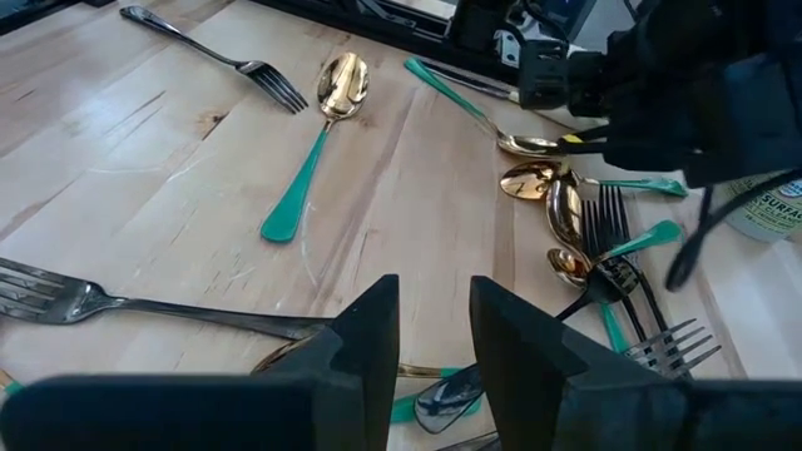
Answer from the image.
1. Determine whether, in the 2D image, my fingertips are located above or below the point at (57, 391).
Above
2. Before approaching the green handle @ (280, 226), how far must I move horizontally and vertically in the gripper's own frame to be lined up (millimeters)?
Left: 85 millimeters, down: 35 millimeters
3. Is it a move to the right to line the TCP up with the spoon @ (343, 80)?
No
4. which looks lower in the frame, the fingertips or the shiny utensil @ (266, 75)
The fingertips
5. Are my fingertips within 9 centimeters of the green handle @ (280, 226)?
No
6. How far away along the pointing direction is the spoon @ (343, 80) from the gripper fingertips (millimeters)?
262 millimeters
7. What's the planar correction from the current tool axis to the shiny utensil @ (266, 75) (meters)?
Left: 0.122 meters, up: 0.052 meters
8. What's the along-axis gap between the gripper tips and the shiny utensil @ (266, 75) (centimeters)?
26.3 centimeters
